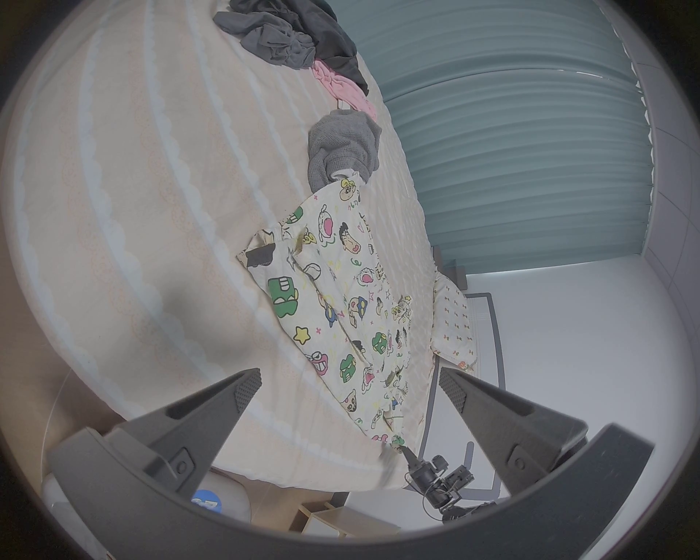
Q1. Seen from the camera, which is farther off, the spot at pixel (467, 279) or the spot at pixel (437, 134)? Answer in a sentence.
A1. I think the spot at pixel (467, 279).

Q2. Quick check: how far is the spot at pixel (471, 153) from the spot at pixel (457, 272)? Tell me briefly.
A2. About 103.3 cm apart.

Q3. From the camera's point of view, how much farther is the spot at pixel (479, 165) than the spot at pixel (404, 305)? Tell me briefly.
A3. 55.4 cm farther.

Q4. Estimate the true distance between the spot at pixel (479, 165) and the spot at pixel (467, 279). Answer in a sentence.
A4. It's about 104.4 cm.

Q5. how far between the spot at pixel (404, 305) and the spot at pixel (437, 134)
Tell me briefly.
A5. Approximately 134.4 cm.

